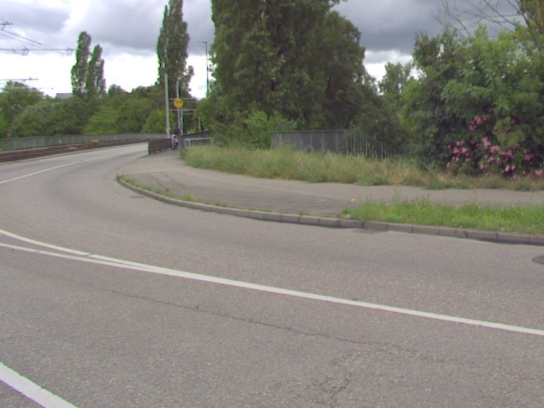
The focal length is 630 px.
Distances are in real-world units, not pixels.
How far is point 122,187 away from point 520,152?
1280cm

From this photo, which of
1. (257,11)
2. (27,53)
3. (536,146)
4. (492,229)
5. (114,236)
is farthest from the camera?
(27,53)

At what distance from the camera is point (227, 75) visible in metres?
33.4

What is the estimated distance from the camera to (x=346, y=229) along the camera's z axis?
10846 mm

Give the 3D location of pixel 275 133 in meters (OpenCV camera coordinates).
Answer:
(0.19, -3.07, 28.85)

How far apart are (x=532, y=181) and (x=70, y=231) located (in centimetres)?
993

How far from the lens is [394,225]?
10.5m

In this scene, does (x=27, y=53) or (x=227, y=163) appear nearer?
(x=227, y=163)

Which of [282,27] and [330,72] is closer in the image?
[282,27]

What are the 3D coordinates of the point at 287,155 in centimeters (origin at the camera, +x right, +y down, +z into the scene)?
(53, -150, 2042)

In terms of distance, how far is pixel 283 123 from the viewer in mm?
28736

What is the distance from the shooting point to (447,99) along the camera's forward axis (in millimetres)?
16186

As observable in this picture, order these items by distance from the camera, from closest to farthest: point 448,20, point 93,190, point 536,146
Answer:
point 536,146
point 448,20
point 93,190

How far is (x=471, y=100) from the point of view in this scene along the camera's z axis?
638 inches

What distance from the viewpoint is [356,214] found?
11.3m

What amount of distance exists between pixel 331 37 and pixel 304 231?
1113 inches

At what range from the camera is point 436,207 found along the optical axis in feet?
38.0

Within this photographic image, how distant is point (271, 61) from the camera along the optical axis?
106 ft

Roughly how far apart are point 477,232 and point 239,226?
4274mm

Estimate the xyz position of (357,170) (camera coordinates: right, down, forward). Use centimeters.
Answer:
(241, -90, 1782)

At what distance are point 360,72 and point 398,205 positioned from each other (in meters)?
29.6

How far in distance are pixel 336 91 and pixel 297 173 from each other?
20.0 meters

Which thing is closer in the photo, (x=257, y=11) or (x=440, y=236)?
(x=440, y=236)
